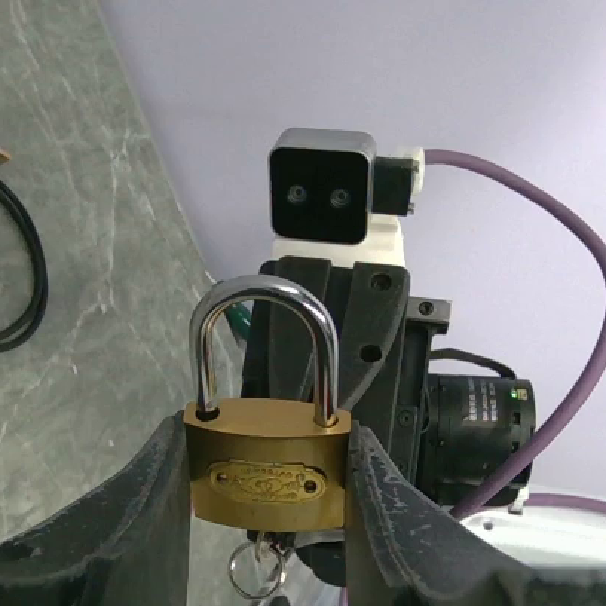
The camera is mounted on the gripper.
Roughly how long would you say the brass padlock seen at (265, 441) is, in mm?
Roughly 53 millimeters at its longest.
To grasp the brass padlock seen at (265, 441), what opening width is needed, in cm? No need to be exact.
3 centimeters, roughly.
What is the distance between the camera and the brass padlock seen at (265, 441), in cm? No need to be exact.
Roughly 13 centimeters from the viewpoint.
